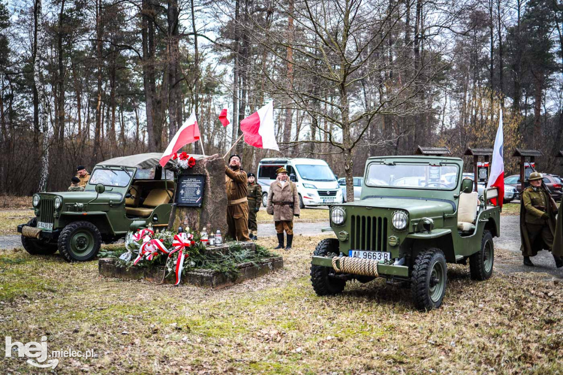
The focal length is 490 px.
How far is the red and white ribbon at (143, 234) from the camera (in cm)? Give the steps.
Opposite edges: (133, 237), (153, 231)
Actual span ≈ 34.0 cm
Span in pixels = √((153 − 133)² + (237 − 231)²) = 21 px
Depth = focal length × actual span / span in pixels = 490 × 34.0 / 21 = 793.3 cm
